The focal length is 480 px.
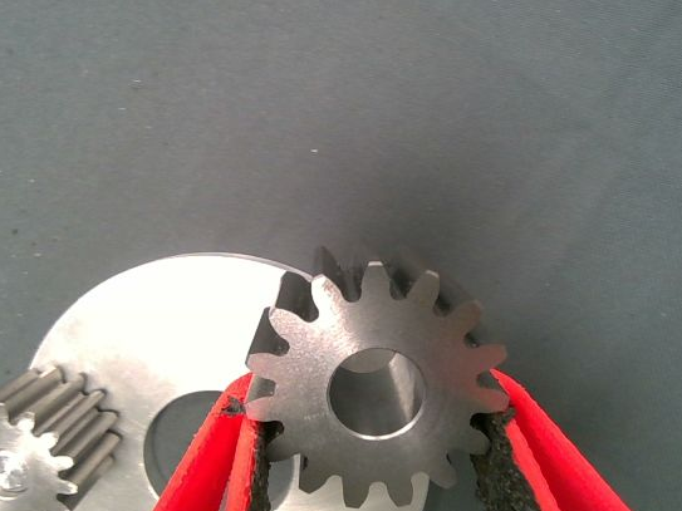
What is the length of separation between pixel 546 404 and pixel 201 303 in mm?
119

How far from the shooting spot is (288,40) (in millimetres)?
146

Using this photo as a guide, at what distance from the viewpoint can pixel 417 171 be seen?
15.2 centimetres

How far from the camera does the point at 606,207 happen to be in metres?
0.154

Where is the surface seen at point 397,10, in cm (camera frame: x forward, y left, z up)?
(14.5, -1.7, 7.4)

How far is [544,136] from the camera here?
0.494ft

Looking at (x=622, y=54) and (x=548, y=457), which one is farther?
(x=622, y=54)

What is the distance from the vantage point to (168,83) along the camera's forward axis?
14.6 centimetres

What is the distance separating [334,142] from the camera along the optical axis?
5.90 inches

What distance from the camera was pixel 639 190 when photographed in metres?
0.154

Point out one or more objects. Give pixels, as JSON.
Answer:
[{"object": "smaller gear", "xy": [376, 378]}]

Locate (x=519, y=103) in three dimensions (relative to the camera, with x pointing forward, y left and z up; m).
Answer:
(0.149, -0.055, 0.047)

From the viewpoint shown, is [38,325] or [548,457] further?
[38,325]

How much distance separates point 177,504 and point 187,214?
104 millimetres

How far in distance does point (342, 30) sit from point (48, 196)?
107 mm

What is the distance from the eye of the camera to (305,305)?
0.261 feet

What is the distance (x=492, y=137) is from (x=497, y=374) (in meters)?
0.089
